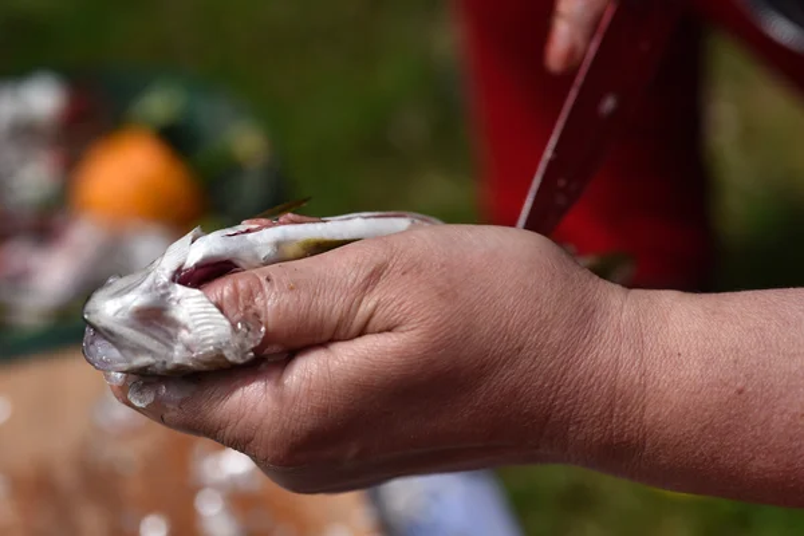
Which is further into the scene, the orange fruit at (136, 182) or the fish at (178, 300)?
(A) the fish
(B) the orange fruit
(B)
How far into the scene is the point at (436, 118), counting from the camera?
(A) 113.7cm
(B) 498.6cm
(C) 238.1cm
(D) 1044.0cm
(A)
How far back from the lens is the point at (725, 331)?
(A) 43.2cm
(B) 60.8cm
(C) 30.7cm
(A)
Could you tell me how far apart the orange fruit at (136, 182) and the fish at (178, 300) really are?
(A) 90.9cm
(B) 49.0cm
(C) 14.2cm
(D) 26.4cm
(B)
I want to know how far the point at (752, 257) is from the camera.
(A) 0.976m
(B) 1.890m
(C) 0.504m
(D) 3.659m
(A)
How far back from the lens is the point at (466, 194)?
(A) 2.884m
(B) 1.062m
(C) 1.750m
(B)
